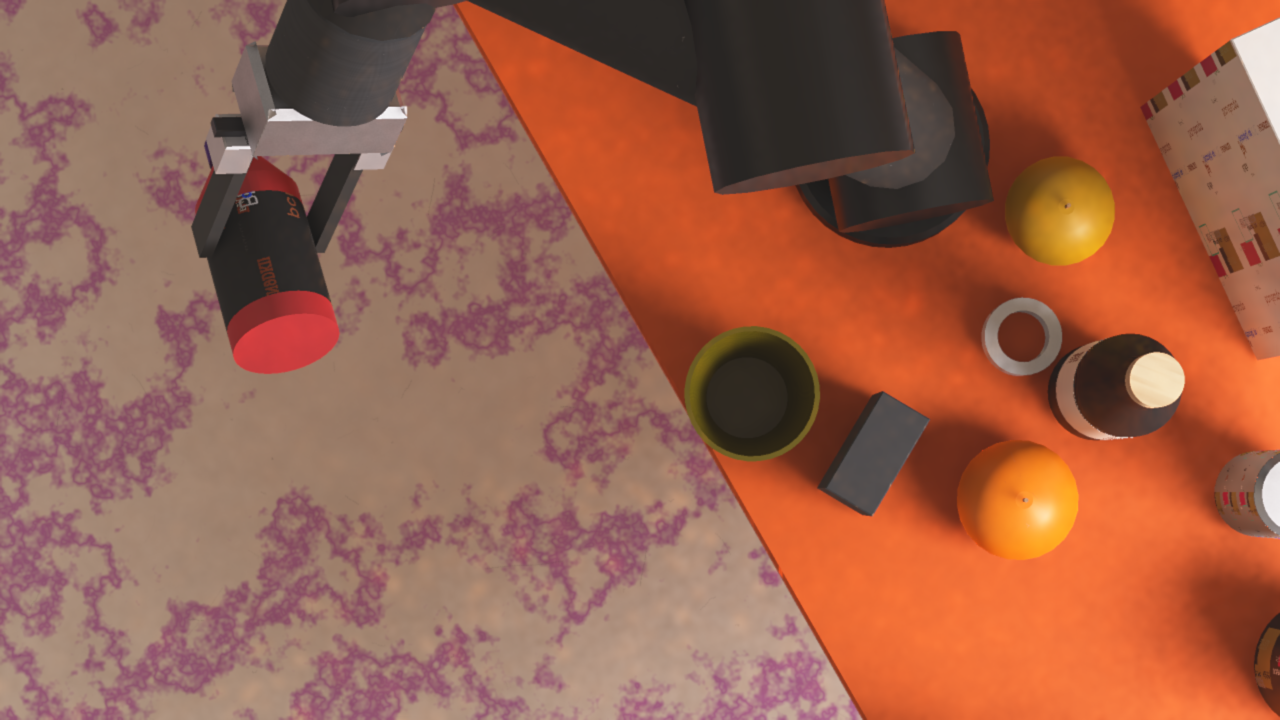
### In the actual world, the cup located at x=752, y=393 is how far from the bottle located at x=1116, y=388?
0.9 ft

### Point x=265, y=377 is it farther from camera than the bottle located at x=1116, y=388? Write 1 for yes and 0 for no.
1

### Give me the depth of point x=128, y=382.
9.4 ft

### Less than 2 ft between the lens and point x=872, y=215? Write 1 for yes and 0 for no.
0

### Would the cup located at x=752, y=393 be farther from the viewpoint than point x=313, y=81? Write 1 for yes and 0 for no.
1

